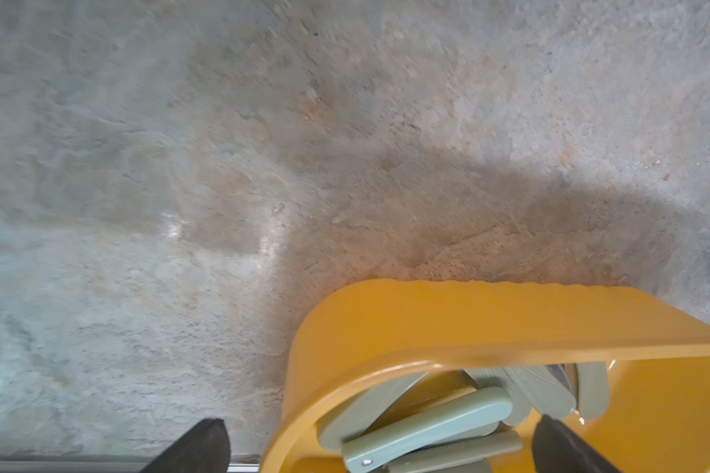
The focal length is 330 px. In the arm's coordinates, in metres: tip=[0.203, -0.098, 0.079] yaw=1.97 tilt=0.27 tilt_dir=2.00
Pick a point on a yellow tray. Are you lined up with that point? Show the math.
Yellow tray: pixel (696, 381)
Where the gripper would land: (343, 294)
Offset right in the picture ≈ 0.198 m
Offset up in the picture ≈ -0.066 m
Picture right, in the arm's axes = (cos(yaw), sin(yaw)) = (cos(1.97), sin(1.97)) = (-0.389, 0.921)
Picture up, in the arm's axes = (-sin(yaw), cos(yaw)) = (-0.921, -0.389)
Move = offset right * picture right + offset up * picture up = 0.198 * (-0.389, 0.921) + (-0.066) * (-0.921, -0.389) = (-0.016, 0.208) m
Goal = tip + move = (0.203, -0.098) + (-0.016, 0.208) = (0.187, 0.110) m
Distance to move = sqrt((-0.016)^2 + 0.208^2) = 0.209 m
Lined up (within 0.02 m)? 0.209 >= 0.02, so no
